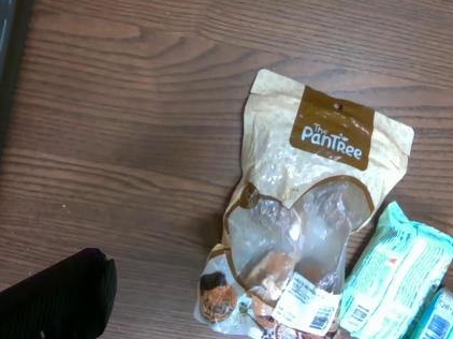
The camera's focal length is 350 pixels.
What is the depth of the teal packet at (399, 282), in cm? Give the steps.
Physical size ≈ 6.9 cm
Opposite edges: (358, 261), (428, 297)
Size in pixels = √((428 − 358)² + (297 − 261)²) = 79 px
Depth = focal length × physical size ÷ size in pixels = 350 × 6.9 ÷ 79 = 30.6 cm
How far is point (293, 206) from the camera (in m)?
0.283
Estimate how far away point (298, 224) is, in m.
0.286
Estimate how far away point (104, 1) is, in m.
0.301
